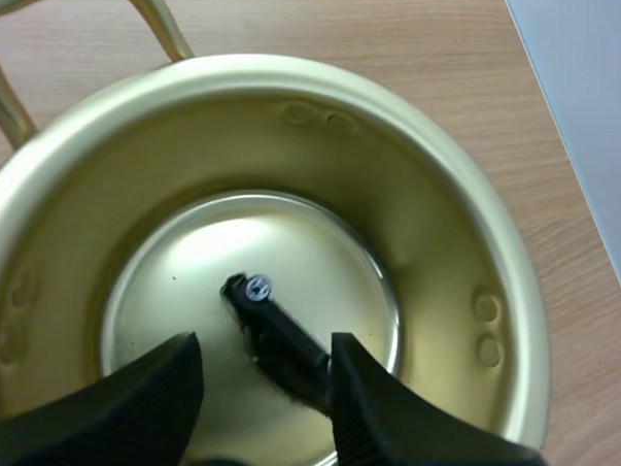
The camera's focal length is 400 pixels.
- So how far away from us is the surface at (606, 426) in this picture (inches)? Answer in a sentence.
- Its depth is about 7.9 inches.
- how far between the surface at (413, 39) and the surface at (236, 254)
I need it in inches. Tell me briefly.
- Approximately 6.6 inches.
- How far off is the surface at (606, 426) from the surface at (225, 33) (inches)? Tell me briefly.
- Straight line: 11.1 inches.
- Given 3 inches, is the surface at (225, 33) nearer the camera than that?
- No
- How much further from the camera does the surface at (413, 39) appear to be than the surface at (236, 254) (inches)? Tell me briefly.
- Around 2.4 inches deeper.
